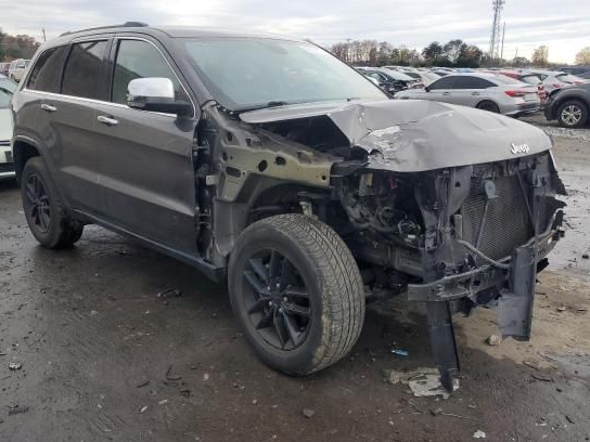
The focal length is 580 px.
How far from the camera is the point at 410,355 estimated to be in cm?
355

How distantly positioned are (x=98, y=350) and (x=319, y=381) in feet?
4.68

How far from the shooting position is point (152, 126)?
3.83 meters

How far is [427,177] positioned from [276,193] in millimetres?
979

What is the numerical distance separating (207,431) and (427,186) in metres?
1.61

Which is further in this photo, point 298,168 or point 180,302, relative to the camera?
point 180,302

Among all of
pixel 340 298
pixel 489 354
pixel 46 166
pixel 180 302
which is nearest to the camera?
pixel 340 298

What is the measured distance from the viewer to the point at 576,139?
43.3 ft

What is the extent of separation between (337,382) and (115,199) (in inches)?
85.4

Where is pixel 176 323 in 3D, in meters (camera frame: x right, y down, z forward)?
(-0.82, 0.70, 4.01)

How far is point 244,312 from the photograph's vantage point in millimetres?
3452

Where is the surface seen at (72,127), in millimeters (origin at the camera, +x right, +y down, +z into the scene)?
(-1783, -750, 4630)

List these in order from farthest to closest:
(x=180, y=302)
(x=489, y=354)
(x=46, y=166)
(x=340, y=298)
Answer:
(x=46, y=166) > (x=180, y=302) > (x=489, y=354) > (x=340, y=298)

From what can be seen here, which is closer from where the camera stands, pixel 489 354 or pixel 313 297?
pixel 313 297

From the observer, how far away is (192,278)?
15.7 ft

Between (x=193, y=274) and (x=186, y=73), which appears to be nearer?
(x=186, y=73)

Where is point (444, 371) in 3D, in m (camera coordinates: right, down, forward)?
(0.76, 0.76, 3.00)

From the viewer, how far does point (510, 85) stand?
53.8ft

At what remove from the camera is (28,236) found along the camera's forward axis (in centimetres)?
617

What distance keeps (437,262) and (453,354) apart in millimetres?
485

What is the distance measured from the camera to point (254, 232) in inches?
130

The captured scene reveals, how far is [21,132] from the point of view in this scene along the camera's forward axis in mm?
5362

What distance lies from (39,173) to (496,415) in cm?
426
